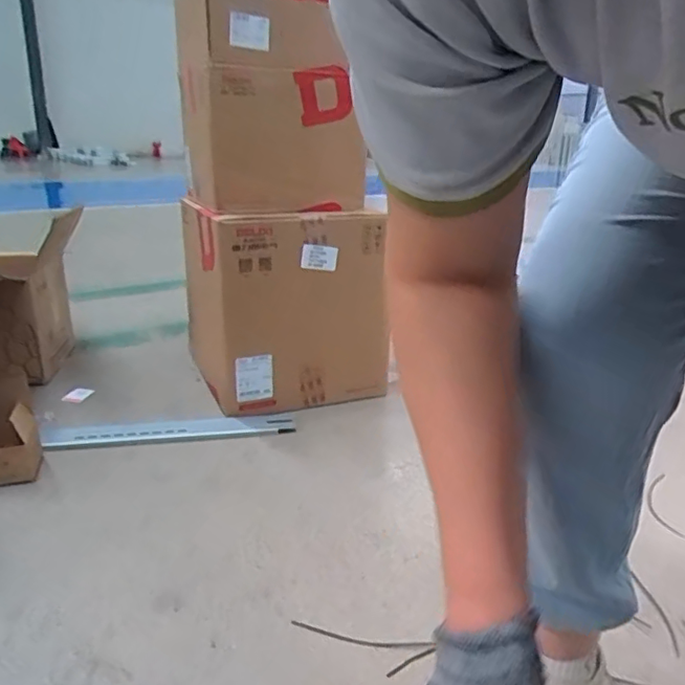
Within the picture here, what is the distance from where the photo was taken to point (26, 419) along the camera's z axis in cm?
105.0

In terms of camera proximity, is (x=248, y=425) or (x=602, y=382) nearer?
(x=602, y=382)

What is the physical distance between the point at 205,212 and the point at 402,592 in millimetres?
864

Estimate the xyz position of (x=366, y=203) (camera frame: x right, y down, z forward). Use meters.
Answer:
(0.056, -0.327, 1.399)

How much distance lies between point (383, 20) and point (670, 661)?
0.784m

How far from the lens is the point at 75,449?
1.157 m

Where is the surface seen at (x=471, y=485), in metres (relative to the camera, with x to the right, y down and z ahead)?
(0.077, 0.085, 0.354)

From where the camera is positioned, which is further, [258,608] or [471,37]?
[258,608]

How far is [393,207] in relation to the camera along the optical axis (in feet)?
1.246

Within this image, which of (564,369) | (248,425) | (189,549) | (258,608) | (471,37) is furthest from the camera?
(248,425)

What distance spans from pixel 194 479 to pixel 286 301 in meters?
0.412

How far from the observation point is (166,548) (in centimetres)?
89.2

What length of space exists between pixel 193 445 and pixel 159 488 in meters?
0.153

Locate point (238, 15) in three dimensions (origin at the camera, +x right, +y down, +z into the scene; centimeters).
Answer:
(-20.4, -64.2, 116.3)

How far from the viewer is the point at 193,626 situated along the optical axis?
750 millimetres

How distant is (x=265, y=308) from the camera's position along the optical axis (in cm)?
123.3

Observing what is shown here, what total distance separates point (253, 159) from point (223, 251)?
0.203 m

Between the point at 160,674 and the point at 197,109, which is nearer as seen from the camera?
the point at 160,674

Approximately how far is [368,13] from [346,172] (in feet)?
3.669

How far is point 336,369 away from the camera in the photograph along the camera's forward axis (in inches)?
52.58

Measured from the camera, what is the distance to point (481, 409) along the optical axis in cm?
37.0

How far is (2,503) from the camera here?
99.7 cm

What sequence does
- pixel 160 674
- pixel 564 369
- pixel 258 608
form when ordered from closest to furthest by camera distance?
pixel 564 369 → pixel 160 674 → pixel 258 608
